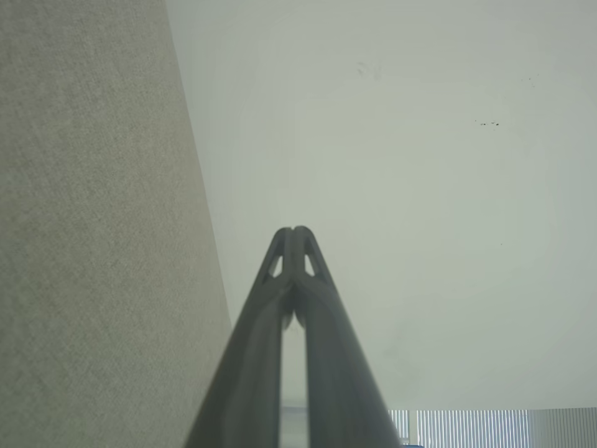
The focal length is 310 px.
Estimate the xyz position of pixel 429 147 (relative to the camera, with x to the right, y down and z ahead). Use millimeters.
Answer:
(247, -145, 567)

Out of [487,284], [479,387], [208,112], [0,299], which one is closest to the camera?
[0,299]

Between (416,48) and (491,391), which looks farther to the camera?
(491,391)

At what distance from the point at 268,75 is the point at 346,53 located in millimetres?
138

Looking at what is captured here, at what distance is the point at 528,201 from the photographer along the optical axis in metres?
0.598

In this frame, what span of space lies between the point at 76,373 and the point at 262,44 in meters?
0.505

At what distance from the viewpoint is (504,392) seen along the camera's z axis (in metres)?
0.871

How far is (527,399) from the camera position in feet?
2.917

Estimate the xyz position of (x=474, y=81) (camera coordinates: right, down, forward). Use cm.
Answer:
(30.0, -24.4, 50.2)

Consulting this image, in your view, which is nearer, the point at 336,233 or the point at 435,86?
the point at 435,86

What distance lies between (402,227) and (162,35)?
54.0cm

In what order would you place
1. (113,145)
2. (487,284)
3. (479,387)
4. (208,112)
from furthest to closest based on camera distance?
1. (479,387)
2. (487,284)
3. (208,112)
4. (113,145)

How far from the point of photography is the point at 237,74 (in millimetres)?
526

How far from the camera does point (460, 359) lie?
2.714 ft

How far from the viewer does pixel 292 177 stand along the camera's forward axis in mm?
643

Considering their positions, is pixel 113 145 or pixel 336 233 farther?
pixel 336 233

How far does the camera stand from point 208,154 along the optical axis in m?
0.617

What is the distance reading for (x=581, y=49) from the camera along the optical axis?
45.4cm

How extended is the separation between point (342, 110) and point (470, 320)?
0.611 m

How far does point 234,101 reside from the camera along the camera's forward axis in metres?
0.554

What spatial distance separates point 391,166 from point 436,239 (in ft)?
0.649

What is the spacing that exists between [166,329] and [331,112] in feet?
1.465

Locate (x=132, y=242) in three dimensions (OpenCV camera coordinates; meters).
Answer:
(-0.130, 0.014, 0.241)
